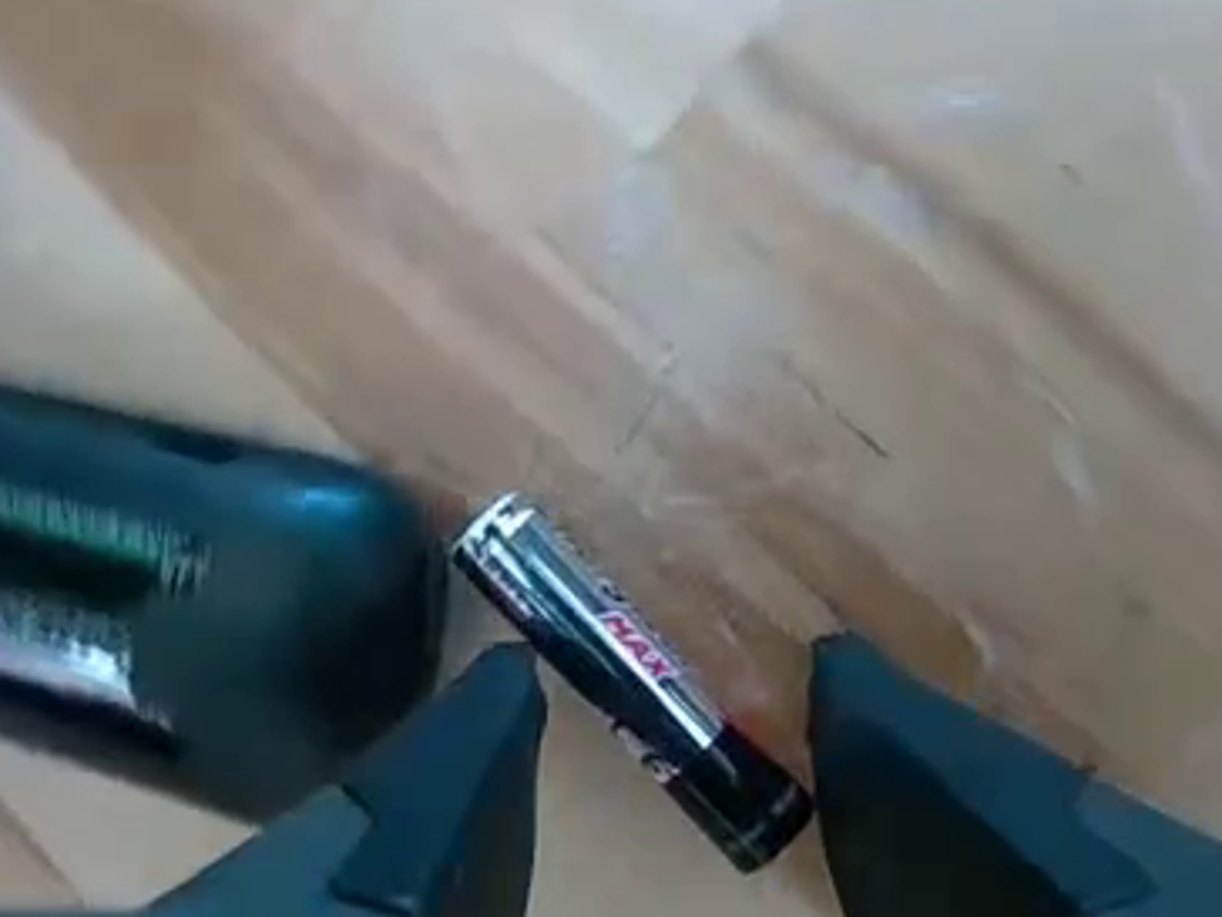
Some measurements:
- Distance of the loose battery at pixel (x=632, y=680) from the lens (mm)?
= 92
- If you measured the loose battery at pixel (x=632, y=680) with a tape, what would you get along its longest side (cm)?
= 3.9
